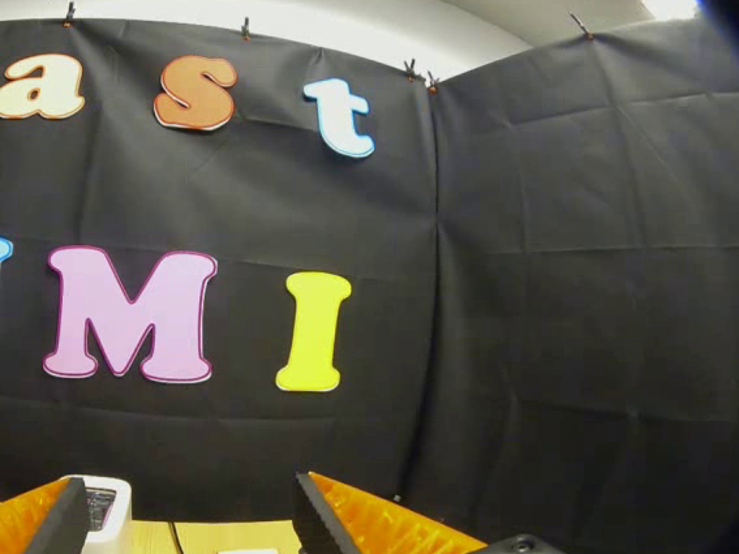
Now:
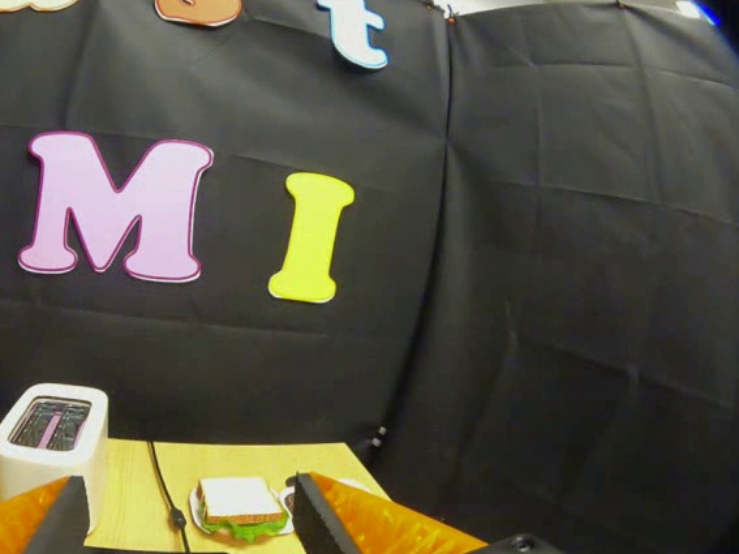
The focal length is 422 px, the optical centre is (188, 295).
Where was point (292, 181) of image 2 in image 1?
[292, 281]
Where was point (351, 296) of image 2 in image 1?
[355, 382]
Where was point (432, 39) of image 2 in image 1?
[415, 114]
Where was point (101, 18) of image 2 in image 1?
[104, 125]
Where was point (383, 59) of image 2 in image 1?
[370, 146]
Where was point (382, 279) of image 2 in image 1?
[384, 363]
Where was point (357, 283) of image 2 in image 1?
[360, 369]
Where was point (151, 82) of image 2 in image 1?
[156, 192]
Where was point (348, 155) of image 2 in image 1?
[344, 249]
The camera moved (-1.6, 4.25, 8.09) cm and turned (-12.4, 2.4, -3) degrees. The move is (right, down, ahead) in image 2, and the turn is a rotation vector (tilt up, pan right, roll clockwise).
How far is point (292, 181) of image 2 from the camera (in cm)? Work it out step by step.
In image 1: (292, 281)
Lens distortion: too large to triangulate
Estimated depth ≈ 87.2 cm
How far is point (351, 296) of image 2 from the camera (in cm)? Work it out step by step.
In image 1: (355, 382)
Lens distortion: too large to triangulate
Estimated depth ≈ 93.4 cm
